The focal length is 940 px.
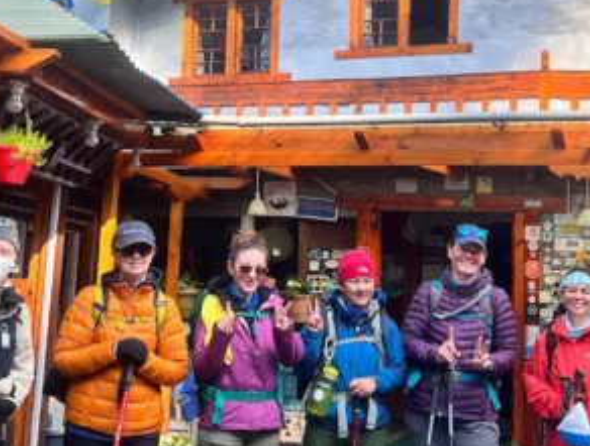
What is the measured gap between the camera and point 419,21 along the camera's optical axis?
10974mm

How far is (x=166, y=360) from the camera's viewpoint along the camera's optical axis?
4.50 metres

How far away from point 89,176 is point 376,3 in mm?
4163

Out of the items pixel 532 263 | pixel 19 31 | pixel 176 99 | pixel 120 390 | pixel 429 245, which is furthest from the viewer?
pixel 429 245

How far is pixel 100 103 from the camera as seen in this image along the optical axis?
6828mm

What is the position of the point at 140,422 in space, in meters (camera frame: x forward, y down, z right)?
(4.44, 0.91, -0.70)

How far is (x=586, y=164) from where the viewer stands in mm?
7465

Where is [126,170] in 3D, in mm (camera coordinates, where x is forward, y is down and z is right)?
(8141, -453, -1425)

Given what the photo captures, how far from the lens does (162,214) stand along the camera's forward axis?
10866 mm

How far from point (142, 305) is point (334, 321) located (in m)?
0.99

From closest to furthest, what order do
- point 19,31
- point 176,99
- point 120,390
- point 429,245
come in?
point 120,390 → point 19,31 → point 176,99 → point 429,245

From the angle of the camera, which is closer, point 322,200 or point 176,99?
point 176,99

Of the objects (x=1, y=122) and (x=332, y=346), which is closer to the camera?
(x=332, y=346)

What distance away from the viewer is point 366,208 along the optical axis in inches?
384

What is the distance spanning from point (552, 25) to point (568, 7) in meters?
0.25

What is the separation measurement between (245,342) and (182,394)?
42 centimetres

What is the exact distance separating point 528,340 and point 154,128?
3997mm

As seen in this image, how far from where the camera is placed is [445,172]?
8.63 meters

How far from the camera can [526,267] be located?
9.04 meters

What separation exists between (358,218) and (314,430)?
5115mm

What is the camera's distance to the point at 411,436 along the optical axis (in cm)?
1054

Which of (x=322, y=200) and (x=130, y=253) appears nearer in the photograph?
(x=130, y=253)

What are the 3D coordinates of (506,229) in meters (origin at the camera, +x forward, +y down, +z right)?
(10.90, 0.07, 2.47)
